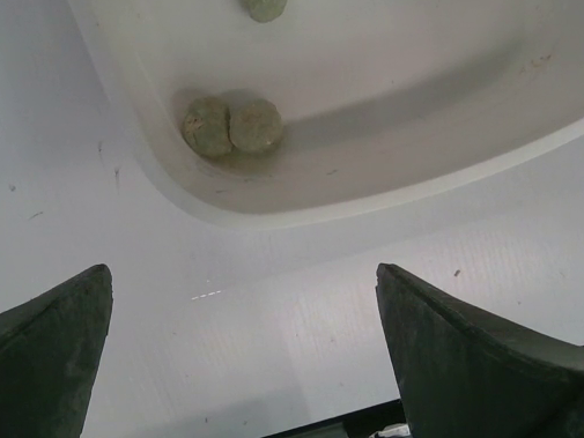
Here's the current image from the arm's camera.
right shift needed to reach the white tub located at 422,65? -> Yes.
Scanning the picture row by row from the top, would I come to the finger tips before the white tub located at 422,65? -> No.
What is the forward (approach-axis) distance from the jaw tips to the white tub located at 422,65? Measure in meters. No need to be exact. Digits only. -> 0.17
